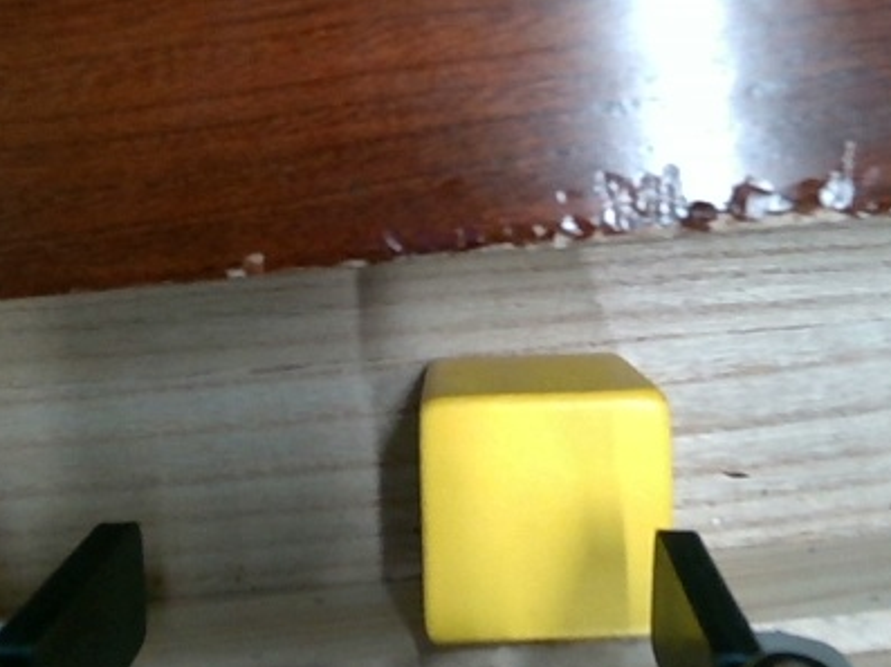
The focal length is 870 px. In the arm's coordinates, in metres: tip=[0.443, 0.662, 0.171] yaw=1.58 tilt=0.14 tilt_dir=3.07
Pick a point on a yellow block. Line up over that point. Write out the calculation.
Yellow block: pixel (546, 492)
Spot straight below the gripper: (407, 542)
Offset right in the image ≈ 0.027 m
Offset up in the image ≈ 0.010 m
Image right, in the arm's axes = (cos(yaw), sin(yaw)) = (cos(1.58), sin(1.58)) = (-0.009, 1.000)
Image up, in the arm's axes = (-sin(yaw), cos(yaw)) = (-1.000, -0.009)
Move = offset right × image right + offset up × image up = 0.027 × (-0.009, 1.000) + 0.010 × (-1.000, -0.009) = (-0.010, 0.027) m
Target = tip + move = (0.443, 0.662) + (-0.010, 0.027) = (0.433, 0.689) m
Distance to move = √((-0.010)² + 0.027²) = 0.029 m
Lined up before the move (within 0.02 m)? 0.029 ≥ 0.02, so no
